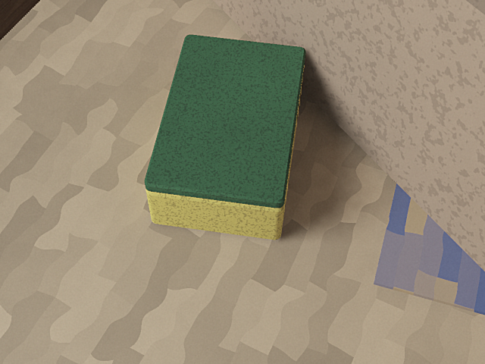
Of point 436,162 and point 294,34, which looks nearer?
point 436,162

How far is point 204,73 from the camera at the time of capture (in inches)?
13.91

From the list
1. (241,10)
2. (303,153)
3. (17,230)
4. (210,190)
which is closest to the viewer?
(210,190)

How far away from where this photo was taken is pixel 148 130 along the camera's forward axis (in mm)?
377

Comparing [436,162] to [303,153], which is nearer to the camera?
[436,162]

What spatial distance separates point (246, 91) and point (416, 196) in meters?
0.097

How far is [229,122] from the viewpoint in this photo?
0.336 metres

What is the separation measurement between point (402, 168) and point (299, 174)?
0.168 ft

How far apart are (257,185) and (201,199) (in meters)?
0.026

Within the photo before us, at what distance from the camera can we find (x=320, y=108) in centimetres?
38.6

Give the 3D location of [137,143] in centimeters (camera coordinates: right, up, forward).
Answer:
(-5.5, 2.0, 37.2)

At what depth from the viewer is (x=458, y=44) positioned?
270mm

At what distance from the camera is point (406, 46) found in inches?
11.69

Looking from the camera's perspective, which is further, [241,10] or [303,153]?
[241,10]

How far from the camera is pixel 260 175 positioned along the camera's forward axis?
1.045ft

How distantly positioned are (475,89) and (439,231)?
89 millimetres

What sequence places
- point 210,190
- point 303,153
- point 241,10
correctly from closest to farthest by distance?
point 210,190, point 303,153, point 241,10

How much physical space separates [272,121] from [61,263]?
4.66 inches

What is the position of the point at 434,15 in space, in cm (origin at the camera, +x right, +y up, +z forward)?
(7.4, 6.4, 27.3)

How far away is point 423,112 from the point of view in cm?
30.9

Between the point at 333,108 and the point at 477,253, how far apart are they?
104 mm

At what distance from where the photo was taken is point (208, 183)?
12.44 inches

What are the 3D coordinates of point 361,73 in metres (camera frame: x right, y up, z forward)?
(0.056, 0.051, 0.336)
